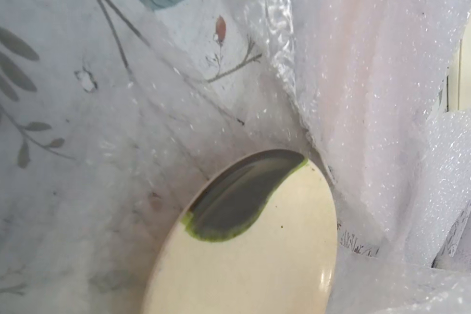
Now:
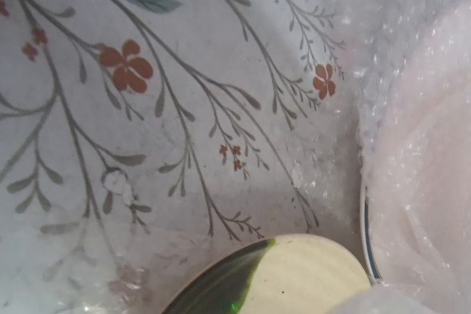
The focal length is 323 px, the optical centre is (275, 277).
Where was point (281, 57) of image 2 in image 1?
out of view
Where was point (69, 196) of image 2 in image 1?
out of view
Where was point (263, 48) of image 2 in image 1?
out of view
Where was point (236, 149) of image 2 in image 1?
out of view
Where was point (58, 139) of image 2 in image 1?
out of view
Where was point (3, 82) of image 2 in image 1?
out of view
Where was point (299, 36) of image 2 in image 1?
out of view
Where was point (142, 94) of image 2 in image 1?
out of view
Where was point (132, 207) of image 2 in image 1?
out of view
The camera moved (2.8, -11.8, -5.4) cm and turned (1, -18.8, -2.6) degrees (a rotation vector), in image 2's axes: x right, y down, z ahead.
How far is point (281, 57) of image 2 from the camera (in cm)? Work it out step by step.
Match in image 1: out of view, so can't triangulate
Estimated depth: about 13.7 cm
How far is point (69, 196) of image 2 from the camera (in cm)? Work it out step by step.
Match in image 1: out of view, so can't triangulate
Estimated depth: about 11.3 cm
